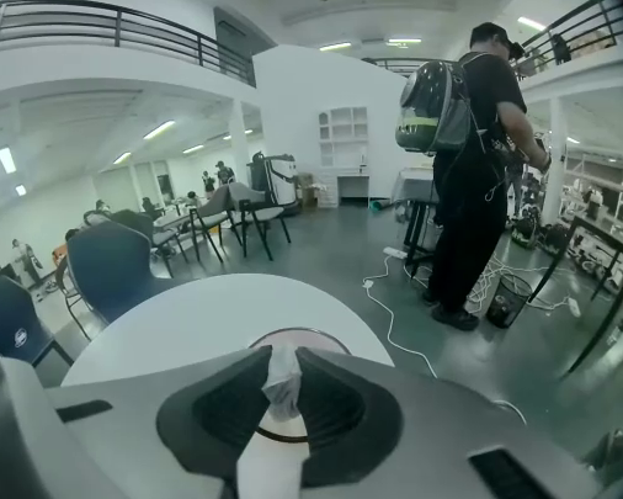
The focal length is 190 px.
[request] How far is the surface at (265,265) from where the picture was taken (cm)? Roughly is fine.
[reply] It's about 238 centimeters away.
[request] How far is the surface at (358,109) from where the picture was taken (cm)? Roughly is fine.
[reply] It's about 413 centimeters away.
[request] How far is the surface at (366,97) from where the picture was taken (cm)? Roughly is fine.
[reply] It's about 402 centimeters away.
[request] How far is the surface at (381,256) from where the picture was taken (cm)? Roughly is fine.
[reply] It's about 244 centimeters away.
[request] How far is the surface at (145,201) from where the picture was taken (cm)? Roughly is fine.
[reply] It's about 514 centimeters away.
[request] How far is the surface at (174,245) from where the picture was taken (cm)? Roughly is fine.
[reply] It's about 296 centimeters away.
